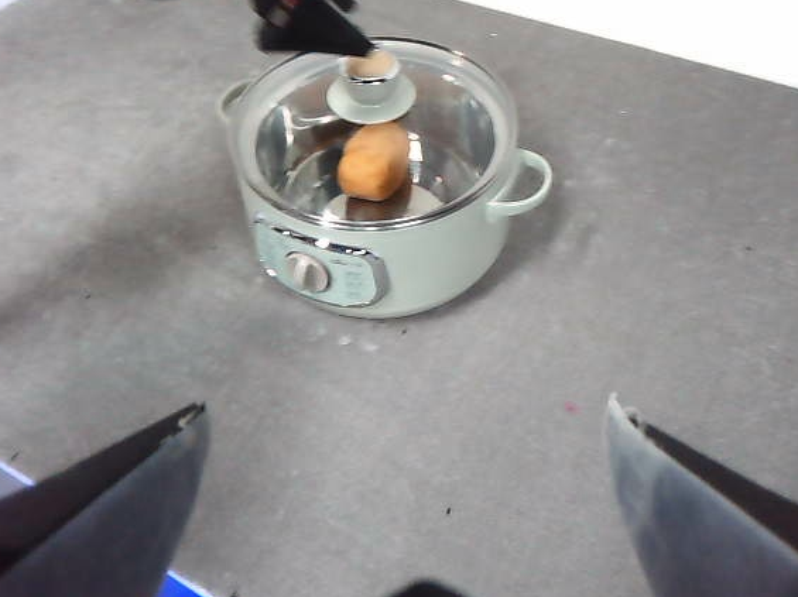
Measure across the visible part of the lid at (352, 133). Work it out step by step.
Real size ≈ 23.7 cm
Edges: (236, 133), (514, 133)
Size in pixels = 514 - 236 = 278 px
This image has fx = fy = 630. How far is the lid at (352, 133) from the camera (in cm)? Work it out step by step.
Distance = focal length × real size / size in pixels = 630 × 23.7 / 278 = 53.7 cm
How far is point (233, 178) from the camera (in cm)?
68.5
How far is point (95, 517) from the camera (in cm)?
8.9
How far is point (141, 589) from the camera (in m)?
0.10
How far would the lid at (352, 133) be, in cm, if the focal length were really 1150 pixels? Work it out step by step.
Distance = focal length × real size / size in pixels = 1150 × 23.7 / 278 = 98.0 cm
